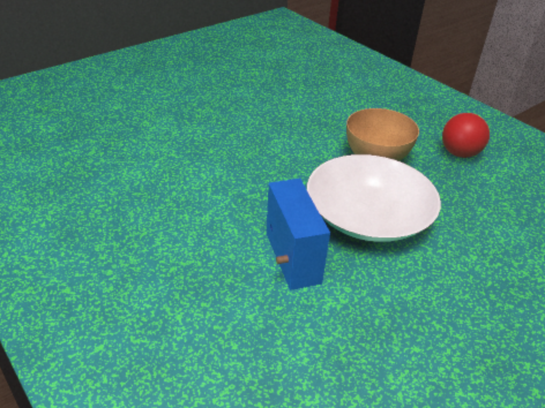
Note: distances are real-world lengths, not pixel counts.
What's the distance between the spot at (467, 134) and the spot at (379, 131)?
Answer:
0.128 meters
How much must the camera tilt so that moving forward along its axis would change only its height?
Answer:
50°
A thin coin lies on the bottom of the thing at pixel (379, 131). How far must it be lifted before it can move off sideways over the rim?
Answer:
0.048 meters
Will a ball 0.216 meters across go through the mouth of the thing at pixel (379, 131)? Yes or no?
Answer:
no
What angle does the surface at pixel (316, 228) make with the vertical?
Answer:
88°
